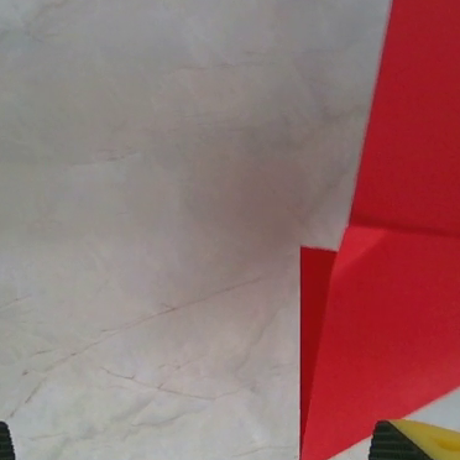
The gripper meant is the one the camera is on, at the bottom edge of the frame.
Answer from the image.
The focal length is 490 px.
gripper tip distance to the red paper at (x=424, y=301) (inches): 4.3
